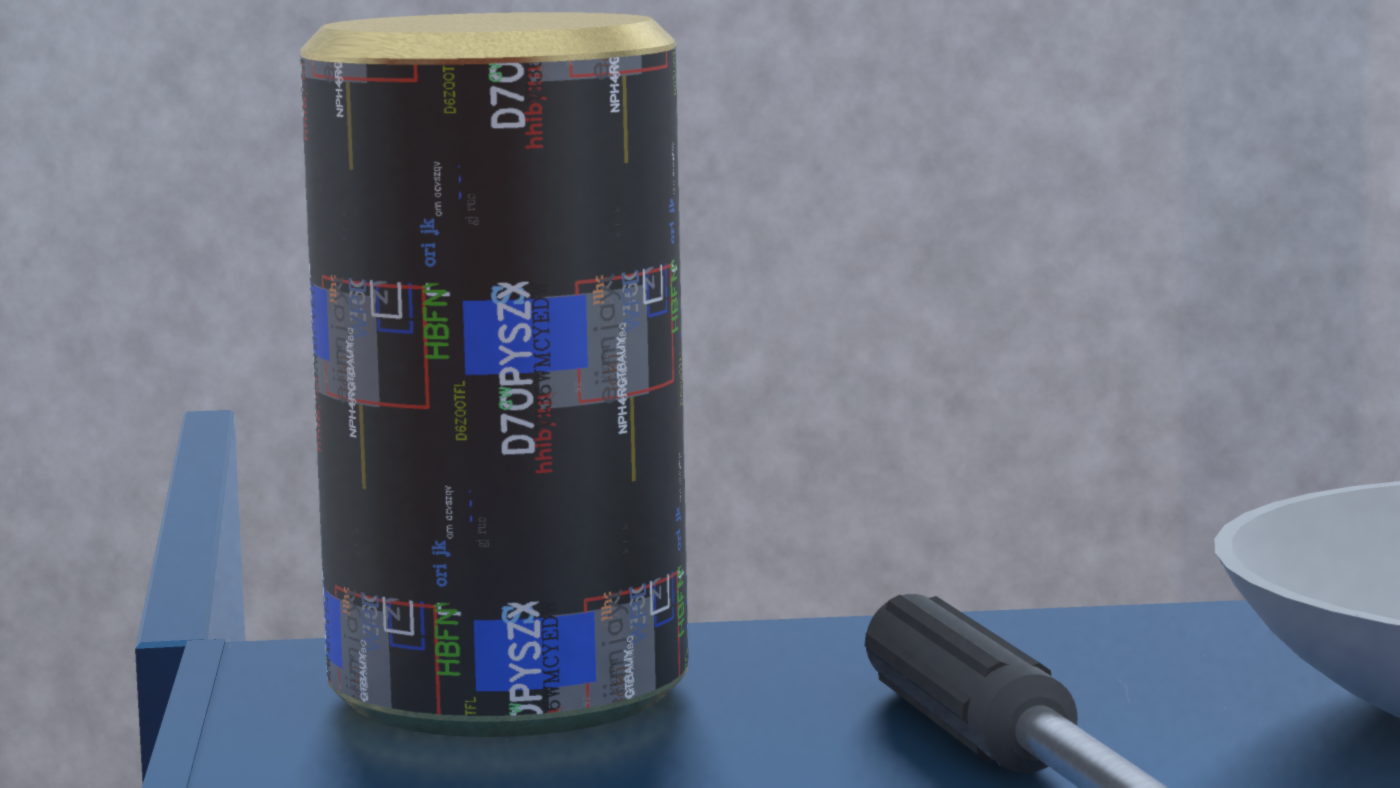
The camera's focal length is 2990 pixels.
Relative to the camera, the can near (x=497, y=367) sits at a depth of 19.8 inches.
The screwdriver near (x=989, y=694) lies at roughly 19.3 inches from the camera.
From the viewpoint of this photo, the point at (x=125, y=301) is 168.8 inches away.
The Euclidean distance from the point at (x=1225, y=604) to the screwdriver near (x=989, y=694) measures 4.9 inches.
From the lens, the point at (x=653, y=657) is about 20.8 inches away.
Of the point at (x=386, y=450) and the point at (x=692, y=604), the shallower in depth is the point at (x=386, y=450).
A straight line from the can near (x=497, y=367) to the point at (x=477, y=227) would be 0.9 inches long.
